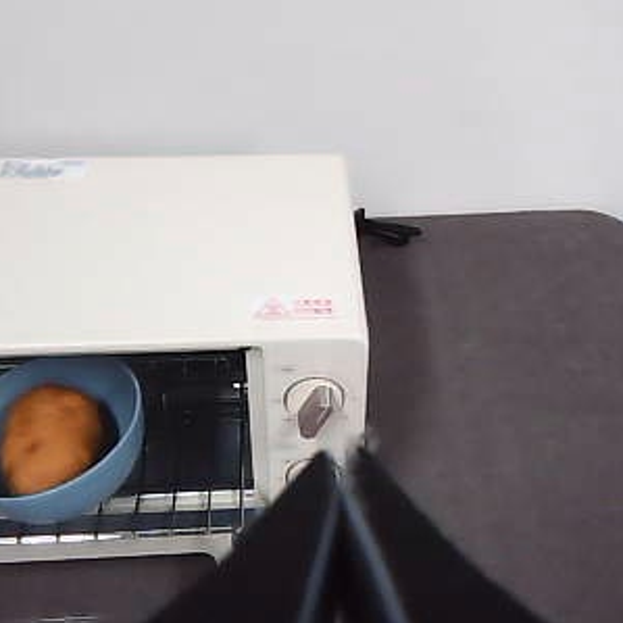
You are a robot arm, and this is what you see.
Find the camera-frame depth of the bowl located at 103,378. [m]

0.597 m

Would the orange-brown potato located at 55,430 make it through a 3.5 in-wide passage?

yes

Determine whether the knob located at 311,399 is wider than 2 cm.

yes

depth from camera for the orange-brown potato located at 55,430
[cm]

55.8 cm

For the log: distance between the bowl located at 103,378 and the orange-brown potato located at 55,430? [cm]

5.1 cm

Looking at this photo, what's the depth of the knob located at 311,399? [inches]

22.5 in

